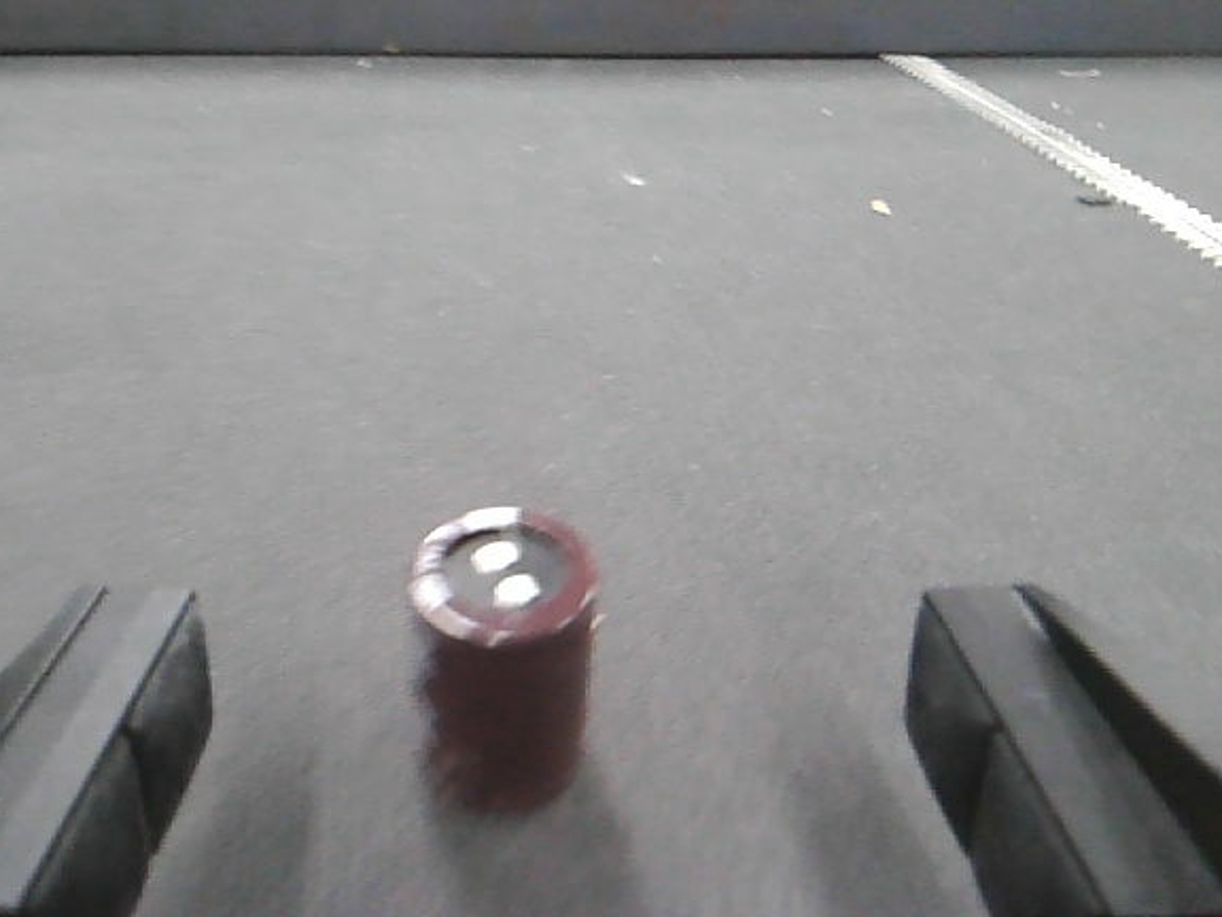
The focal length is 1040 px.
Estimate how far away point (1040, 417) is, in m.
0.290
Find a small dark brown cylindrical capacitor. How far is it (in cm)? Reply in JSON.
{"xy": [501, 586], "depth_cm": 15.3}
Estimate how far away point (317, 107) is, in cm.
51.0
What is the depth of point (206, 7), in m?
0.579
